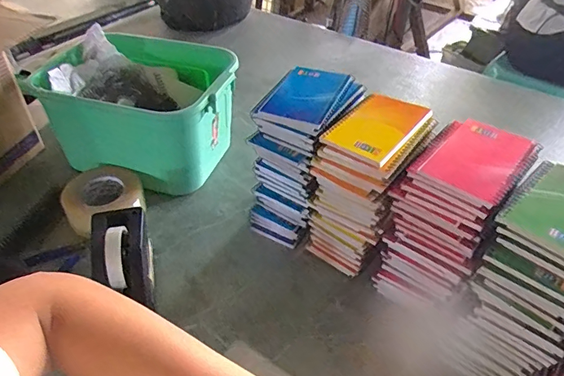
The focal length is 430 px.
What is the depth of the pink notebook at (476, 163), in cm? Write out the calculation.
Opposite edges: (442, 141), (514, 182)
Physical size ~ 9.1 cm
Size in pixels = sqrt((514 - 442)**2 + (182 - 141)**2) = 83 px
Depth = focal length * physical size / size in pixels = 430 * 9.1 / 83 = 47.1 cm
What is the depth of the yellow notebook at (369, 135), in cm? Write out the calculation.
Opposite edges: (320, 140), (431, 111)
Physical size ~ 14.0 cm
Size in pixels = sqrt((431 - 320)**2 + (140 - 111)**2) = 115 px
Depth = focal length * physical size / size in pixels = 430 * 14.0 / 115 = 52.3 cm
